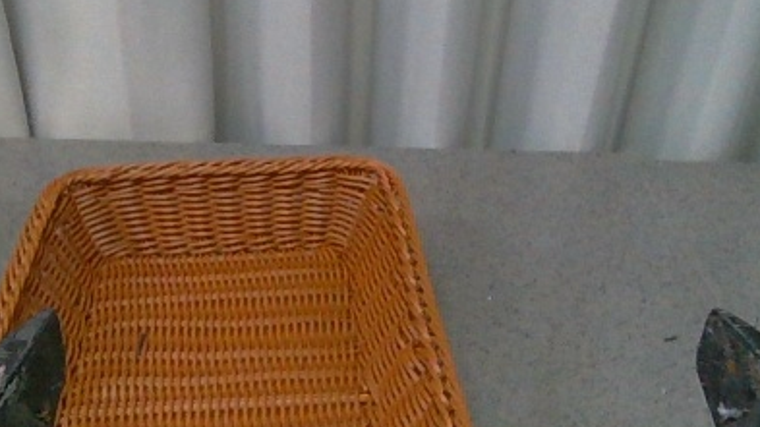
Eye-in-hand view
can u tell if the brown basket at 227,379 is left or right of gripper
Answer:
left
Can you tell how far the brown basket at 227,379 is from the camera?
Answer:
449 mm
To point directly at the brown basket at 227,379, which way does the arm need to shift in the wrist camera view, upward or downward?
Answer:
down
